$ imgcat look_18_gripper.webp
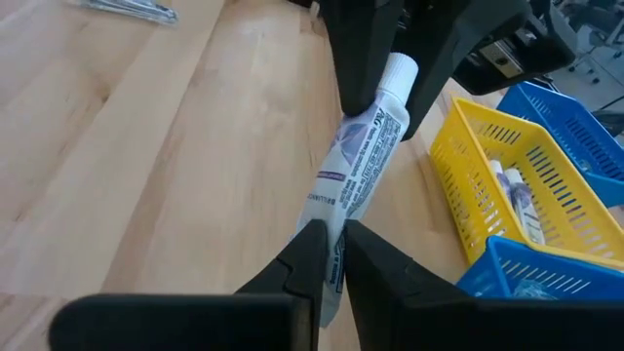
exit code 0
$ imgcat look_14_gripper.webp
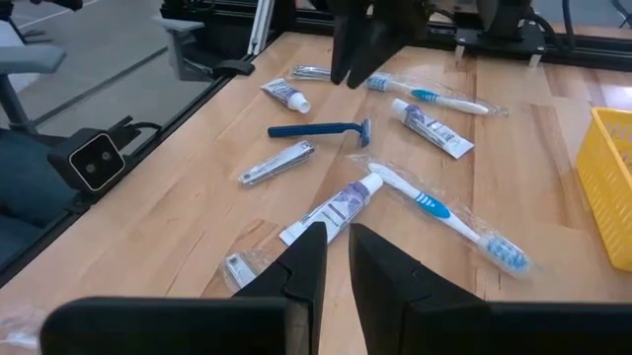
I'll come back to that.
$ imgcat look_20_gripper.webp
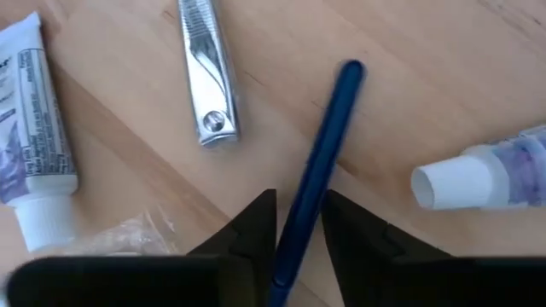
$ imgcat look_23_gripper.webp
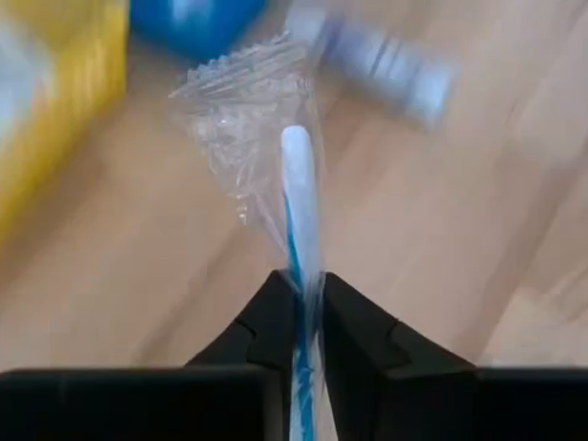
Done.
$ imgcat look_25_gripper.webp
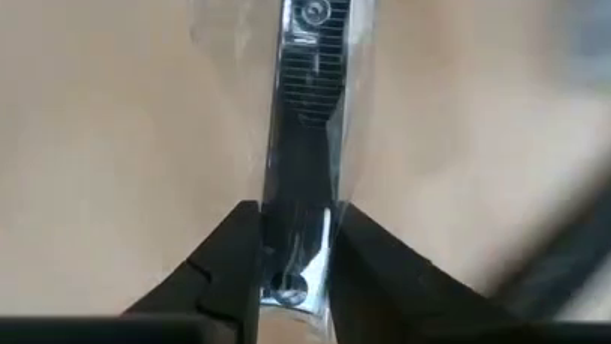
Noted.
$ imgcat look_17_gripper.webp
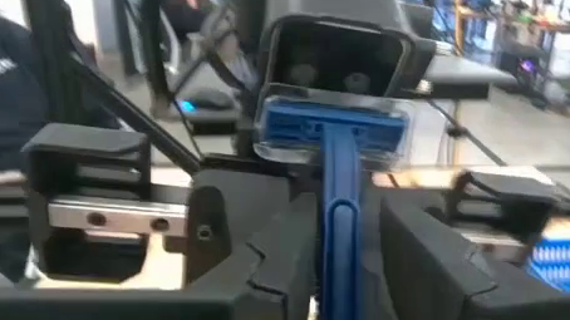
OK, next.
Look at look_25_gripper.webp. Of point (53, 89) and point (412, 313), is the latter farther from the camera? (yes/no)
No

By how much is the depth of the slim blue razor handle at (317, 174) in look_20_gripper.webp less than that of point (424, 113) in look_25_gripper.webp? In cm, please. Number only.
18.5

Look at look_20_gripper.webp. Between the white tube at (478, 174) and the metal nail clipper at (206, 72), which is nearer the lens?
white tube

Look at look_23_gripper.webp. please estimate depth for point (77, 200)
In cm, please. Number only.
19.2

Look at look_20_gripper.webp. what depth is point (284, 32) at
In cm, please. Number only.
11.0

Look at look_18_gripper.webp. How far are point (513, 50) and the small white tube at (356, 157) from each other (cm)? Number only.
12.7

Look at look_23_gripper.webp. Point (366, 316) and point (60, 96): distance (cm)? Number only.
15.3

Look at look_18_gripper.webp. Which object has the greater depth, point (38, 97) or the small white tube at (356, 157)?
point (38, 97)

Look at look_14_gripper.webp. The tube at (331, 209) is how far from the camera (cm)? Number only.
27.1

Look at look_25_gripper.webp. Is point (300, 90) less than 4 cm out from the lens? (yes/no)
No

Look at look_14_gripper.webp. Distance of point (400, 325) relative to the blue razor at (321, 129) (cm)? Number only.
30.9

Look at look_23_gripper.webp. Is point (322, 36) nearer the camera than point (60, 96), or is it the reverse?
point (60, 96)

